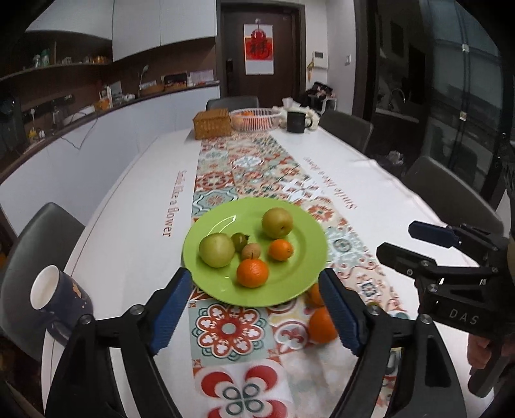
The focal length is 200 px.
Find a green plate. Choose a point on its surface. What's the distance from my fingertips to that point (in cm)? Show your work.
Where the fingertips would meet: at (254, 270), depth ≈ 13.1 cm
Green plate: at (290, 277), depth ≈ 25.0 cm
Forward = object depth − fingertip depth = 25.0 − 13.1 = 11.9 cm
Right of the fingertips ≈ 4.7 cm
Down from the fingertips ≈ 4.3 cm
Total distance = √(forward² + right² + down²) = √(11.9² + 4.7² + 4.3²) = 13.5 cm
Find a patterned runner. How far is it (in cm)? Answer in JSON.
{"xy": [256, 360], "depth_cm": 17.8}
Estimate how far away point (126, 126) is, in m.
1.340
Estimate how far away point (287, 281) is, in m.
0.246
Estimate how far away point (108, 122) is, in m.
1.047
